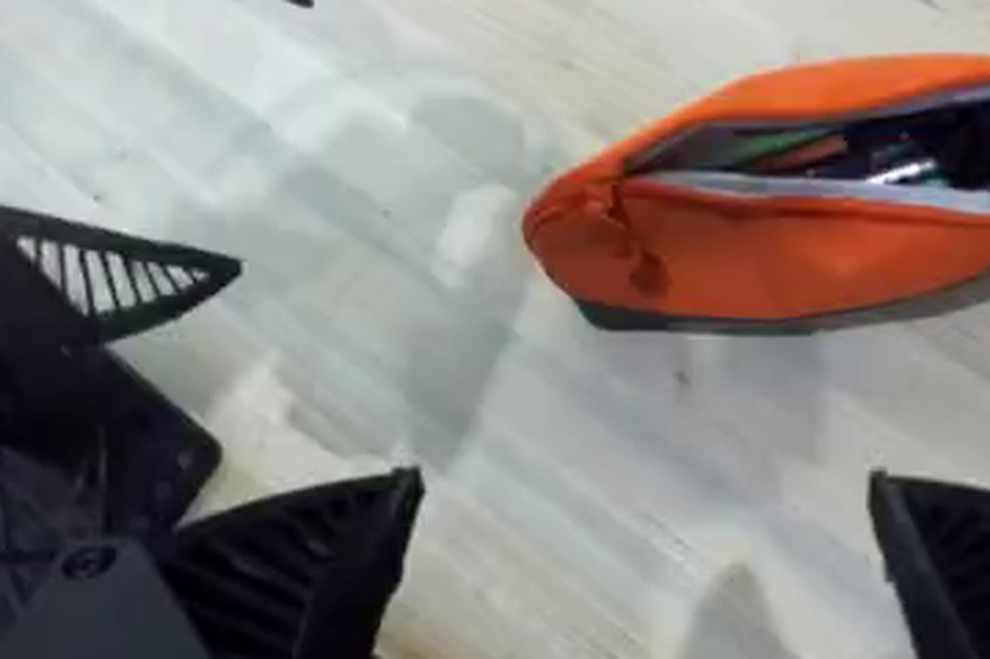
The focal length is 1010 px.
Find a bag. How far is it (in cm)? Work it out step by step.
Pixel: (803, 194)
Edges: (788, 68), (819, 320)
Size in pixels = √((819 - 788)² + (320 - 68)²) = 254 px
True size ≈ 10.4 cm
Distance from the camera = focal length · true size / size in pixels = 1010 · 10.4 / 254 = 41.4 cm
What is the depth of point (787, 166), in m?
0.41
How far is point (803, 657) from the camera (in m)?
0.45
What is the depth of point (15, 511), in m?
0.56
